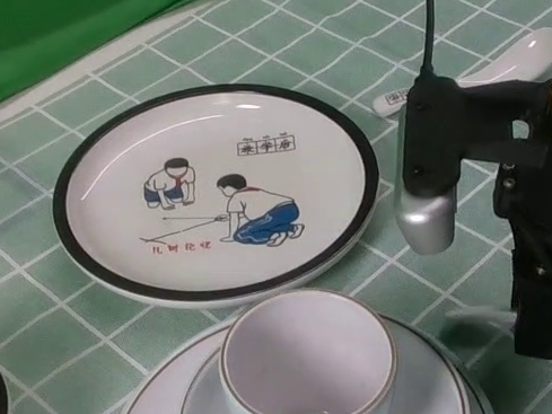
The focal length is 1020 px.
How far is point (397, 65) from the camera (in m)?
0.71
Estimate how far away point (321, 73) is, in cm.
70.6
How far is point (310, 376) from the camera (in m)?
0.44
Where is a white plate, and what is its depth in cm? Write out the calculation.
Position in the image: (243, 152)
Edges: (53, 203), (375, 189)
Apparent size = sqrt((375 - 53)**2 + (203 - 189)**2) = 322 px
Actual size ~ 18.5 cm
Depth = focal length * actual size / apparent size = 1020 * 18.5 / 322 = 58.6 cm
